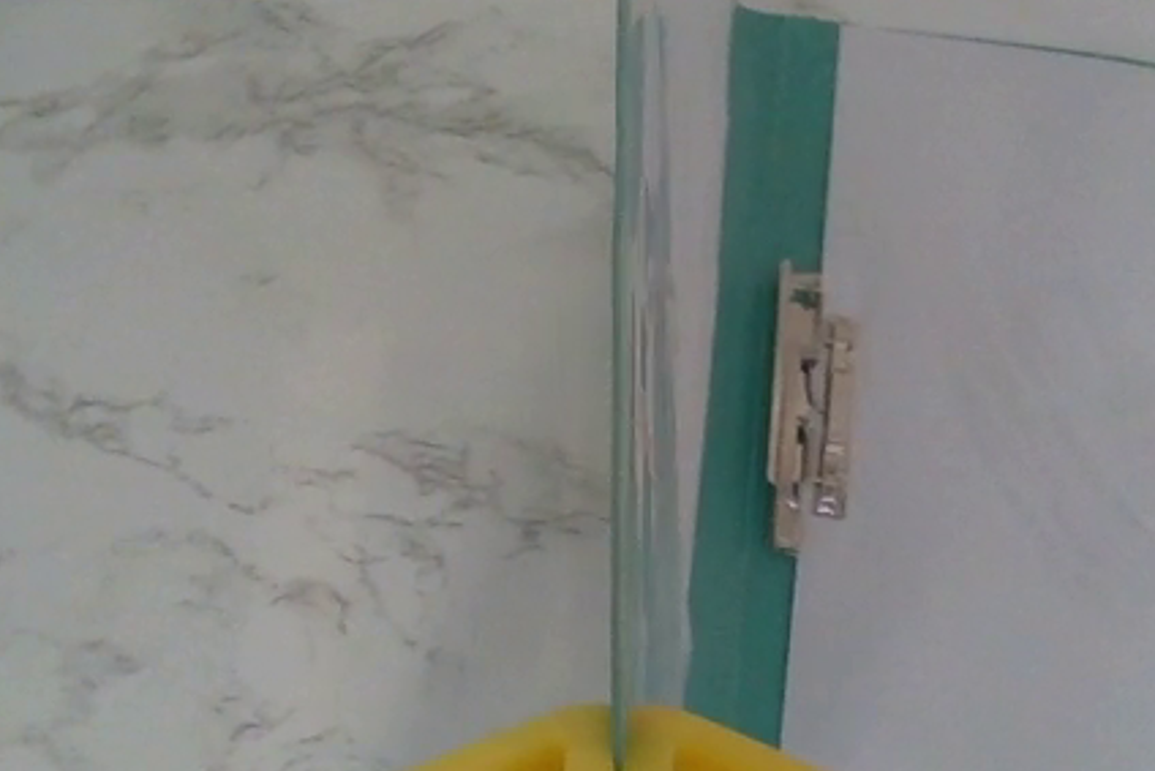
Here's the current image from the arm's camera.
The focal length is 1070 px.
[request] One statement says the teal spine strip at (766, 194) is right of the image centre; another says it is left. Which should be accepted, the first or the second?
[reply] The first.
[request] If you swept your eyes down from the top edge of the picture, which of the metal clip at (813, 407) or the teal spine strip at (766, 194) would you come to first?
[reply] The teal spine strip.
